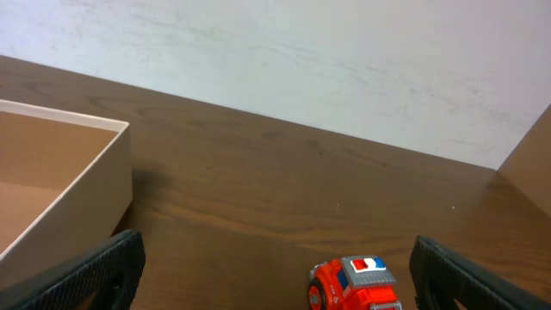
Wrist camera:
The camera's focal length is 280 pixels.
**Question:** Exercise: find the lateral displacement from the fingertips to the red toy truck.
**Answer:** Something like 6.3 centimetres to the right.

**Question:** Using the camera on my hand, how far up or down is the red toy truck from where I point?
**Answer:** Estimate: 11.1 centimetres down.

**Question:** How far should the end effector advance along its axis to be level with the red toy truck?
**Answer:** About 8.6 centimetres along the axis.

